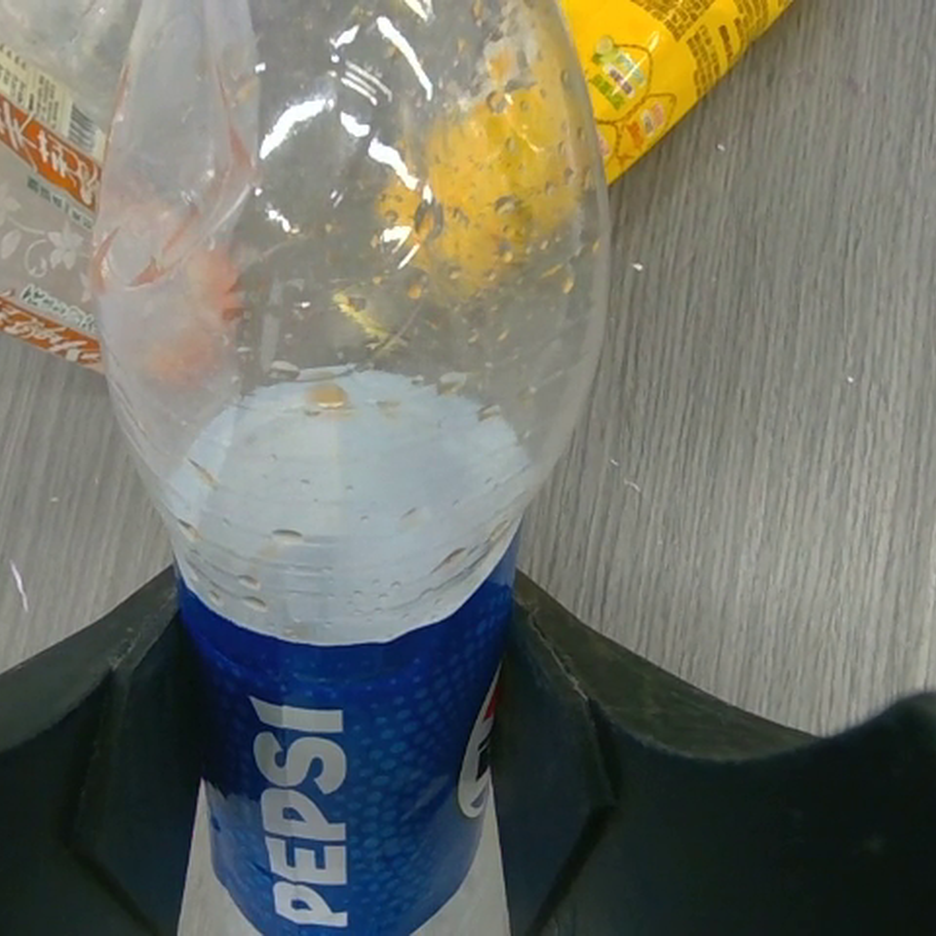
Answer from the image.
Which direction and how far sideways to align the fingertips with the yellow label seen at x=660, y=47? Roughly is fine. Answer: right by 9 cm
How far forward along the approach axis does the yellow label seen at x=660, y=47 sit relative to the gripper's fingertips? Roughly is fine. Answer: 17 cm
